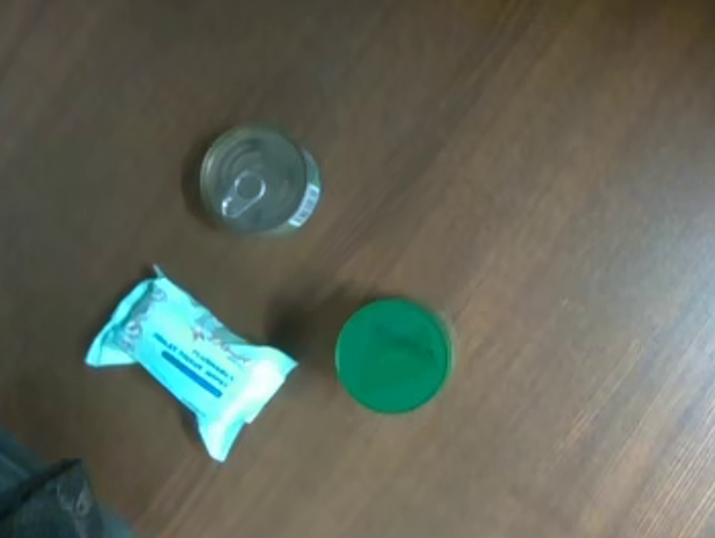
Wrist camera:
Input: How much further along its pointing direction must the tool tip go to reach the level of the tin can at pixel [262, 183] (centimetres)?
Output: The tin can at pixel [262, 183] is 35.4 centimetres ahead.
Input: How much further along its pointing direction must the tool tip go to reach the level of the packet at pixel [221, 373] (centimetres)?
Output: The packet at pixel [221, 373] is 29.1 centimetres ahead.
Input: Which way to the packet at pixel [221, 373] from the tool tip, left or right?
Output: For the packet at pixel [221, 373], it's left.
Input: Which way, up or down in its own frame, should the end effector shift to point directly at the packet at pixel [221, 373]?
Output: To aim directly at the packet at pixel [221, 373], the end effector must shift, in its own frame, down.
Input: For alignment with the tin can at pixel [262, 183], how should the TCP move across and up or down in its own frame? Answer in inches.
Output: The alignment correction needed for the tin can at pixel [262, 183] in the gripper frame is 4.7 inches left and 2.8 inches down.
